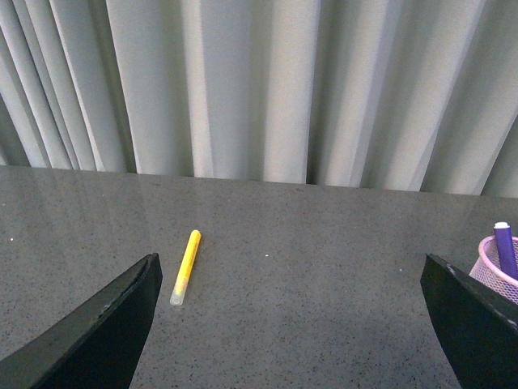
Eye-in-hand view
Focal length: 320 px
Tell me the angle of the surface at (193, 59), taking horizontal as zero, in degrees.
85°

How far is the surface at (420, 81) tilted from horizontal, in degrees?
86°

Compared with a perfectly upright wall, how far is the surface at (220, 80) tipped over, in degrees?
3°

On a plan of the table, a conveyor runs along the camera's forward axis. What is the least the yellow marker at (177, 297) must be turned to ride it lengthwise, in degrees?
1°

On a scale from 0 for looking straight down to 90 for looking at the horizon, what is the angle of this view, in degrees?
60°

